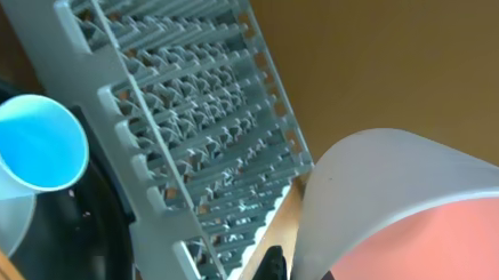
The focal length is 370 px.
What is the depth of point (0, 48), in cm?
37.4
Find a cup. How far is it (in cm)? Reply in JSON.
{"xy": [17, 156], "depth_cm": 31.3}
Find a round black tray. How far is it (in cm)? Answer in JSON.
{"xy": [73, 256], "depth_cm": 37.2}
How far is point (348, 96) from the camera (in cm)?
95.2
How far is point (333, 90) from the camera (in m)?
0.956
